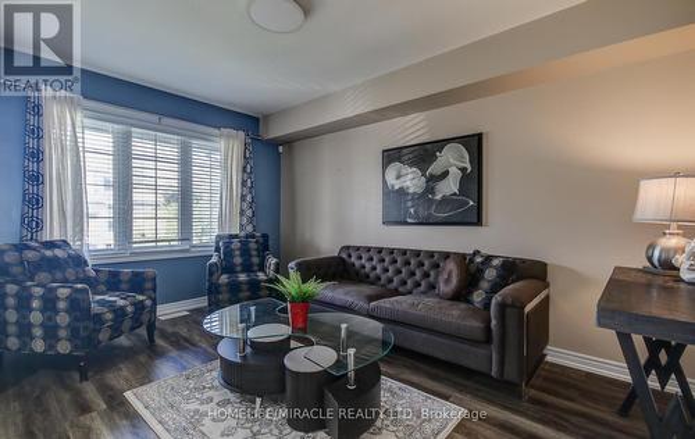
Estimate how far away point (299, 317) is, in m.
2.086
